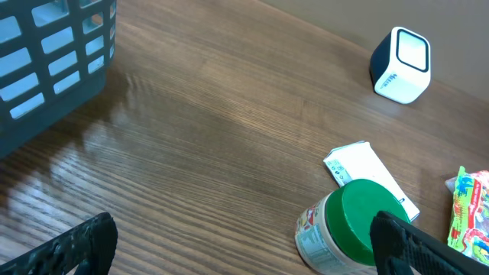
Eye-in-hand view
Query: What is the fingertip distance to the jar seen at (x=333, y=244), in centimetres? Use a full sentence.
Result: Measured at the fingertips, my distance to the jar seen at (x=333, y=244) is 13.6 cm.
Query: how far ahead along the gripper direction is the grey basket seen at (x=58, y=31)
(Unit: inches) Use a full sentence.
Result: The remaining forward travel before the fingers are even with the grey basket seen at (x=58, y=31) is 4.7 in.
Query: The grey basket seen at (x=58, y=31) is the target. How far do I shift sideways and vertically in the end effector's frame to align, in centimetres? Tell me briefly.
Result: Shift 13.3 cm left and 6.3 cm up.
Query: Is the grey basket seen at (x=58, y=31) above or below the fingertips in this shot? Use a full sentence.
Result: In the shot, the grey basket seen at (x=58, y=31) is above the fingertips.
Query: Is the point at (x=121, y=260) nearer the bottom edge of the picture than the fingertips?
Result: Yes.
